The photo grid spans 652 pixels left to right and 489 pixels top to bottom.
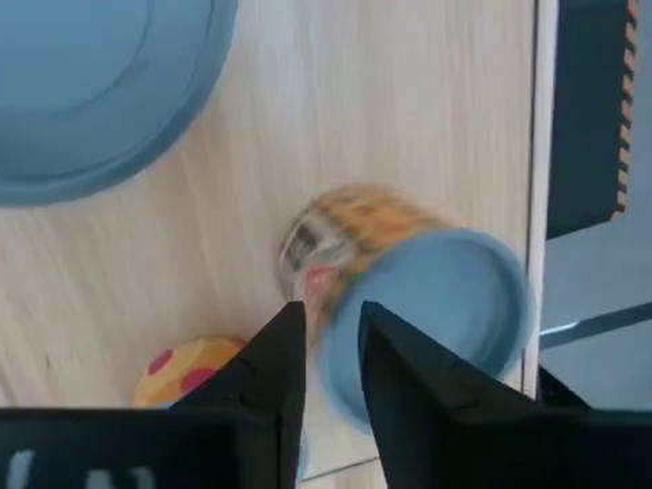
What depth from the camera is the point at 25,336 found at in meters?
0.19

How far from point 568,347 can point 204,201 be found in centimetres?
168.0

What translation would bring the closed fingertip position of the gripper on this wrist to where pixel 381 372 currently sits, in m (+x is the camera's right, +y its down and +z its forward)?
(0.009, 0.007, -0.019)

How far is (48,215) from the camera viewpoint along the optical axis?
0.578ft

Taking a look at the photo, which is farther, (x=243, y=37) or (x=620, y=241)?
(x=620, y=241)

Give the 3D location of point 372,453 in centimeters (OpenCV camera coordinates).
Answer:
(2.8, 12.6, 26.8)

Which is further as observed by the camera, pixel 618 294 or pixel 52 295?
pixel 618 294

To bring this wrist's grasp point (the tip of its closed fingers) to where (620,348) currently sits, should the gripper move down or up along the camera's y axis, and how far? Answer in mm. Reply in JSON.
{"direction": "down", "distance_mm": 347}

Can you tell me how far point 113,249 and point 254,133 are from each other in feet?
0.27

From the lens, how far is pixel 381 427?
3.62 inches

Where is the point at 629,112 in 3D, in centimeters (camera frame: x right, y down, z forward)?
(84.2, -36.9, 129.0)

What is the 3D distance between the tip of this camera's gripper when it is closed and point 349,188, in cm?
6.9

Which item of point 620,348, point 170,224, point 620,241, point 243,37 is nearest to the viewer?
point 243,37

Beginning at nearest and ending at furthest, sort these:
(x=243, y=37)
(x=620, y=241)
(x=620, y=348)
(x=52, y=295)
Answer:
(x=243, y=37), (x=52, y=295), (x=620, y=241), (x=620, y=348)

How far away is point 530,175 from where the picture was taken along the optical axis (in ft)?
0.61

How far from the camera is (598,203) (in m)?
1.35

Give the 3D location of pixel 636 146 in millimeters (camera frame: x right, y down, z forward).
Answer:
(892, -284, 1338)

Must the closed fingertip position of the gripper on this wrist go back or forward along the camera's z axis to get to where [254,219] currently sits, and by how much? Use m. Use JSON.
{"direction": "forward", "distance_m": 0.052}

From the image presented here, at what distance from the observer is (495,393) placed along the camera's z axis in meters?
0.07

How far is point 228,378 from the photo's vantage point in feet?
0.22

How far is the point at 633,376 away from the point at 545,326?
1.693 ft

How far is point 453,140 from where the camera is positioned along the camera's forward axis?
170mm

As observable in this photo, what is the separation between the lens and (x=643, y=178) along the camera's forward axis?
4.547 ft

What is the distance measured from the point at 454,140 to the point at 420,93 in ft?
0.07

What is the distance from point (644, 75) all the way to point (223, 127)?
4.901 feet

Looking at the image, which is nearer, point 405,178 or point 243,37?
point 243,37

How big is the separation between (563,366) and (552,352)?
0.287 feet
